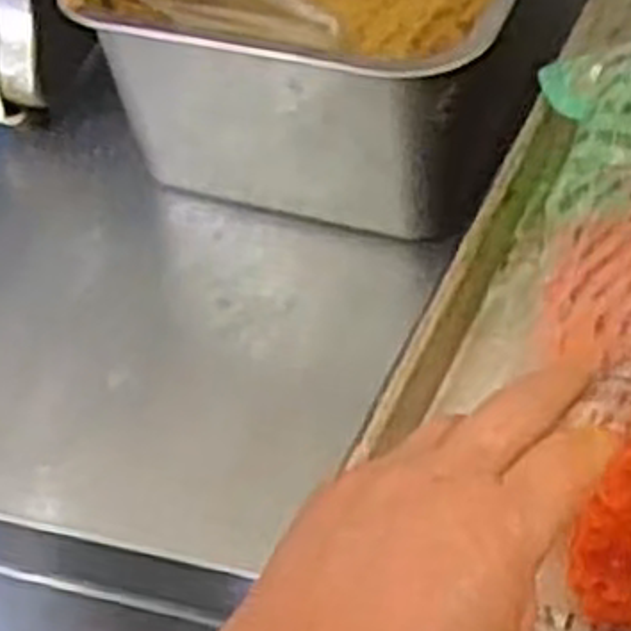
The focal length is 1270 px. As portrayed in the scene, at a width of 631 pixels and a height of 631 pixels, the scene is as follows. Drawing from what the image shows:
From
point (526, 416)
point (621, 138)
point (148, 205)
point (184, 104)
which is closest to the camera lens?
point (526, 416)

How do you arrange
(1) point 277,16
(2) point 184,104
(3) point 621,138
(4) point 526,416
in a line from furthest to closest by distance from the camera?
(2) point 184,104 > (1) point 277,16 > (3) point 621,138 > (4) point 526,416

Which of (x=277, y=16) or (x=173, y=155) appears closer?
(x=277, y=16)

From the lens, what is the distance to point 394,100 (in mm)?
680

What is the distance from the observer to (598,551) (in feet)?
1.518

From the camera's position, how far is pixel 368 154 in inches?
28.13

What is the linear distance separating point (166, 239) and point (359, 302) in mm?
142

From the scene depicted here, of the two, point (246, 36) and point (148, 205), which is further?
point (148, 205)

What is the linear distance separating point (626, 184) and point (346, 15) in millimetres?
430

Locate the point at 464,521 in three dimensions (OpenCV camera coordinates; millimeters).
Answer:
(39, 54, 334)

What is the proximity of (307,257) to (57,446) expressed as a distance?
199 millimetres

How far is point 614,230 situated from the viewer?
1.517 ft

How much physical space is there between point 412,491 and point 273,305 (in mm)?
416

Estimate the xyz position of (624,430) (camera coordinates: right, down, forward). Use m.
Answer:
(0.088, 0.033, 0.360)

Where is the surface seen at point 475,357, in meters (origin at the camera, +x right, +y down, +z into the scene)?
(0.072, 0.019, 0.567)

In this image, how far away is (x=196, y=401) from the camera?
0.722 meters

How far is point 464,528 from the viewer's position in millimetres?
333

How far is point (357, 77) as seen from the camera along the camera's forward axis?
2.211 feet

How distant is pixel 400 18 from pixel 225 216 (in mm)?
191

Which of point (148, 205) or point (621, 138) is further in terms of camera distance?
point (148, 205)

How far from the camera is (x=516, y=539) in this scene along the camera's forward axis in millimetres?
334

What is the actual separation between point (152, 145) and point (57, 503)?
9.72 inches

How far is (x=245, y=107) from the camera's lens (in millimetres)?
734
